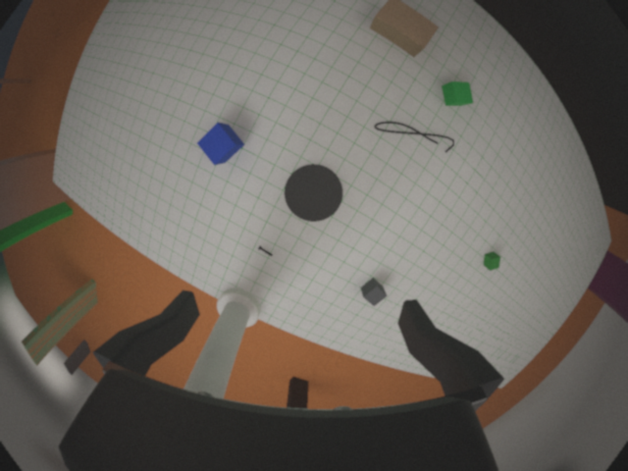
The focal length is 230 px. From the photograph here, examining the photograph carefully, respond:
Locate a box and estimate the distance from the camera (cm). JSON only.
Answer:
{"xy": [403, 26], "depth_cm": 22.5}

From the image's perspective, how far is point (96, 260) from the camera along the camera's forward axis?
116.5 cm

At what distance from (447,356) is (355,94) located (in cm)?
35.3

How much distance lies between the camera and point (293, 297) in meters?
0.439

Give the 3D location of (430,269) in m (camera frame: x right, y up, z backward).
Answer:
(0.226, -0.066, -0.412)

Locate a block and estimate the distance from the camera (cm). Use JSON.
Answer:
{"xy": [220, 143], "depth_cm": 29.5}

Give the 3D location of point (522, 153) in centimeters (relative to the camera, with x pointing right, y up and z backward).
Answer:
(42.4, 16.7, -31.9)

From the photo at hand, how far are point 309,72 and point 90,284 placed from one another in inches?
79.87

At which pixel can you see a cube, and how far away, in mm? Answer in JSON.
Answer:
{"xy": [492, 260], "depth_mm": 374}

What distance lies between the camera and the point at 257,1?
0.242 m

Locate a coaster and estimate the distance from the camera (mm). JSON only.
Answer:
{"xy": [313, 192], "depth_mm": 361}

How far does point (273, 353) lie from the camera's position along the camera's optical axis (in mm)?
1365

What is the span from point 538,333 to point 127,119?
133.2cm

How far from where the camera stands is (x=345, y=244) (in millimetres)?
396

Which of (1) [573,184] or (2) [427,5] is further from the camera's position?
(1) [573,184]

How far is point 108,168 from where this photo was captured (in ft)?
1.131

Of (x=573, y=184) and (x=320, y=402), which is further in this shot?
(x=320, y=402)

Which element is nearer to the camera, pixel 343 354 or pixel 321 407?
pixel 343 354

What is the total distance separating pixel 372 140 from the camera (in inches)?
13.11

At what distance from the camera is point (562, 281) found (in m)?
0.432

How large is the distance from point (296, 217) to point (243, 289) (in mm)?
183
